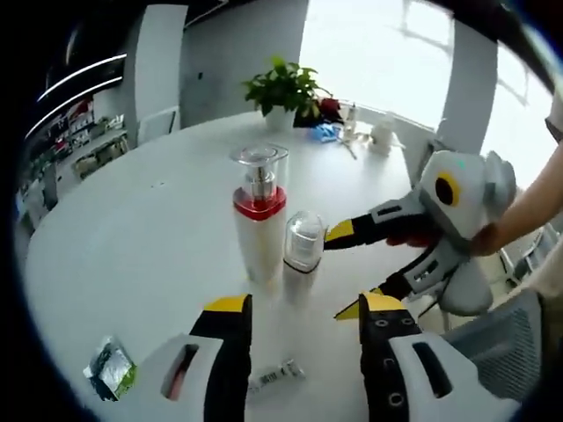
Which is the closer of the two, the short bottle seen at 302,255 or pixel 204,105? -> The short bottle seen at 302,255.
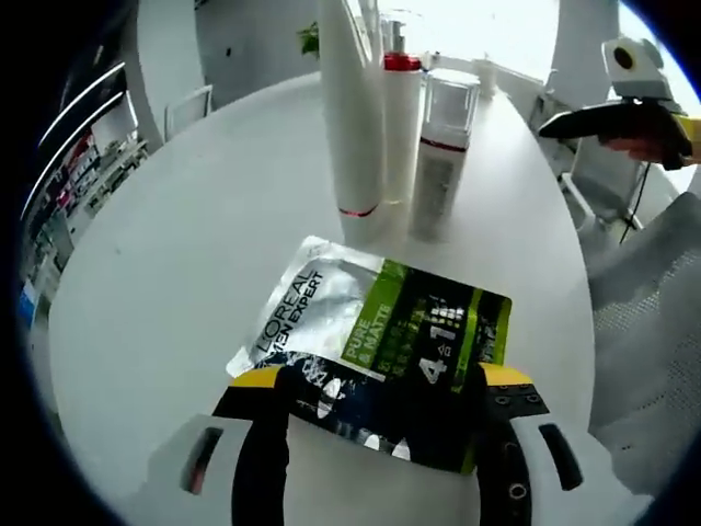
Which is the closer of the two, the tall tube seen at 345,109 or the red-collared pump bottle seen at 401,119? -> The tall tube.
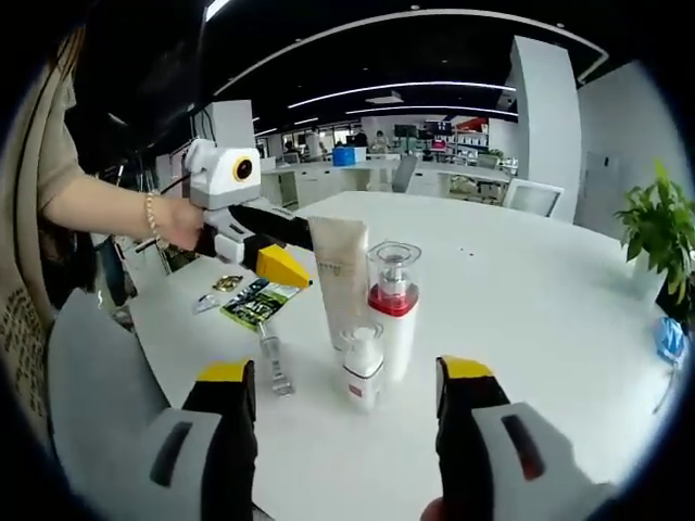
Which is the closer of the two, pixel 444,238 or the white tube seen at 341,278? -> The white tube seen at 341,278.
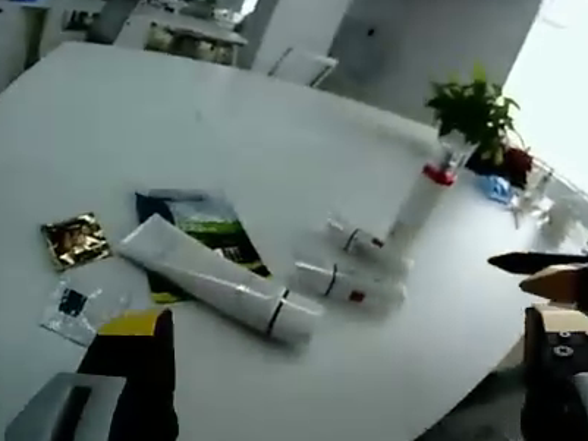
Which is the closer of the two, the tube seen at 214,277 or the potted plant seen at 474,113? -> The tube.
